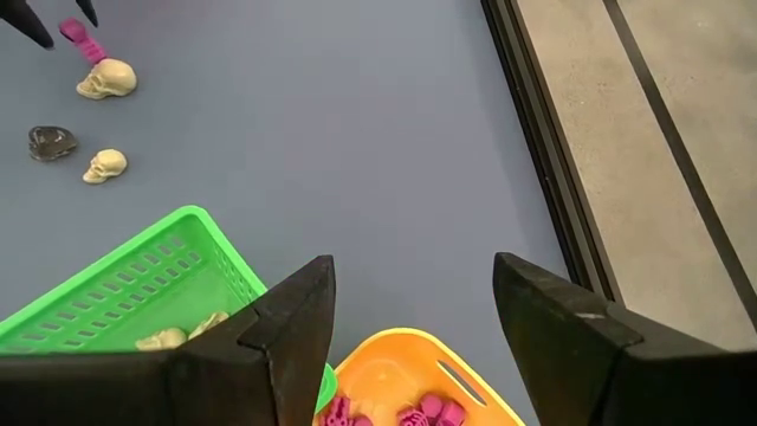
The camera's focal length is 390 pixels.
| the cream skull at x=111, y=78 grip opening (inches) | 0.8 |
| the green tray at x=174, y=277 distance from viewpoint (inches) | 8.4 |
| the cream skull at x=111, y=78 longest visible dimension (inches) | 1.3 |
